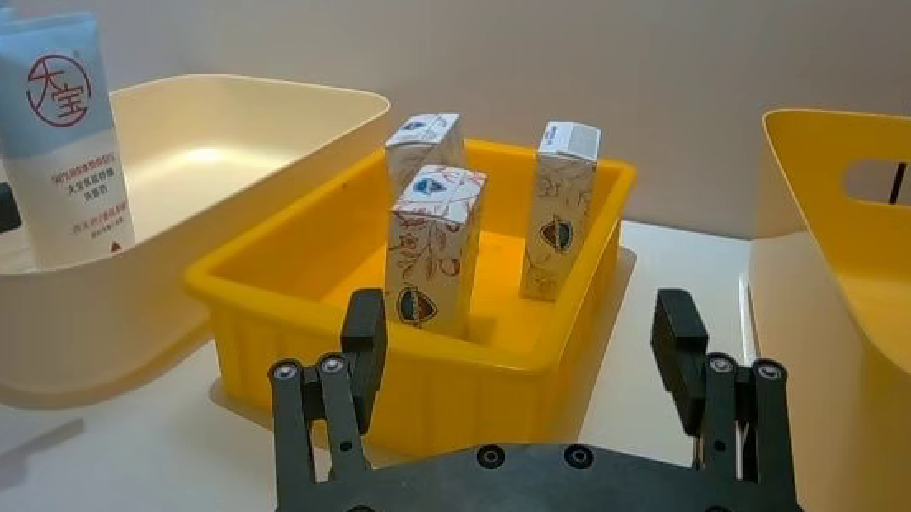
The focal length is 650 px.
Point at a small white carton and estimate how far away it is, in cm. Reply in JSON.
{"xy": [568, 154], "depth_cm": 36.8}
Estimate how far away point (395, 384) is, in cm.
27.2
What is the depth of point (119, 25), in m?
0.66
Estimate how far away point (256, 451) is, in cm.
29.5
